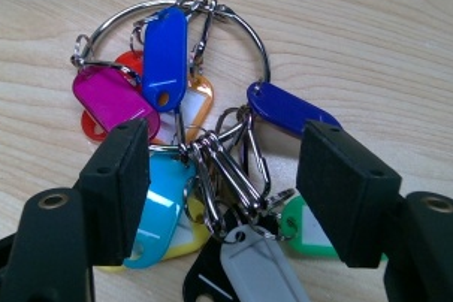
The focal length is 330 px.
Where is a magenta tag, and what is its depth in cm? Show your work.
Pixel: (114, 102)
Edge pixels: (98, 122), (132, 88)
Apparent size = sqrt((132 - 98)^2 + (122 - 88)^2) = 48 px
True size: about 2.0 cm
Depth = focal length * true size / apparent size = 330 * 2.0 / 48 = 13.8 cm
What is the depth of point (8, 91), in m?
0.152
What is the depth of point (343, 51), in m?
0.160
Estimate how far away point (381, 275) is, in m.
0.120
